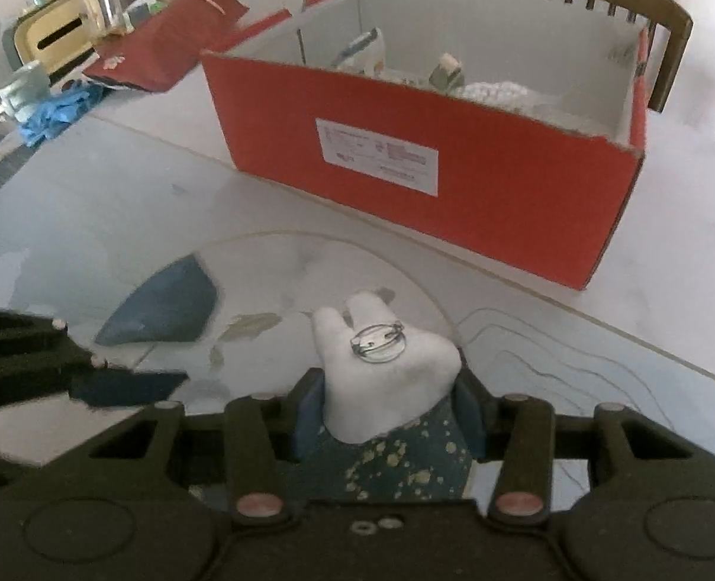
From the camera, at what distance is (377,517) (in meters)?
0.056

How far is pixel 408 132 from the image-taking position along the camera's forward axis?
0.724 feet

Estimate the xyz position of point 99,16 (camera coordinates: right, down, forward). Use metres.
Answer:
(-0.437, -0.441, 0.527)

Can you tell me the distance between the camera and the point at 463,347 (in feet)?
0.768

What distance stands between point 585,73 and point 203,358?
37.3cm

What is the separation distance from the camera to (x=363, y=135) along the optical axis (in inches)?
9.49

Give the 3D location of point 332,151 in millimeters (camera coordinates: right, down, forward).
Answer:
(-17, -87, 267)

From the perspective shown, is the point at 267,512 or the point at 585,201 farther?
the point at 585,201

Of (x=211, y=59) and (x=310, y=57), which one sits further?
(x=310, y=57)

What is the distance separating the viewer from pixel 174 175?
0.356m

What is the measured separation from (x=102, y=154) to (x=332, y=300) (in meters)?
0.334

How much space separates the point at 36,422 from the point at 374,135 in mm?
285

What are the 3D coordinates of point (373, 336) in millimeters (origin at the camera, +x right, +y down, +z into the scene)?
(5, 15, 141)

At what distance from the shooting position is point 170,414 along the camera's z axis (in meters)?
0.088

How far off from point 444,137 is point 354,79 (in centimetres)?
5.6

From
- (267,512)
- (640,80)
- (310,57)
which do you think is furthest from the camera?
(310,57)

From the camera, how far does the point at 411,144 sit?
22.6cm

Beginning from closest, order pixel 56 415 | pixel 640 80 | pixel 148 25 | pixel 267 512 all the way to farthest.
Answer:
pixel 267 512 → pixel 640 80 → pixel 56 415 → pixel 148 25

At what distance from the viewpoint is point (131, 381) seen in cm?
16.9

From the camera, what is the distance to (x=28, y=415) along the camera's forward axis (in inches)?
9.00

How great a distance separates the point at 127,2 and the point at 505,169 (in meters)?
0.985
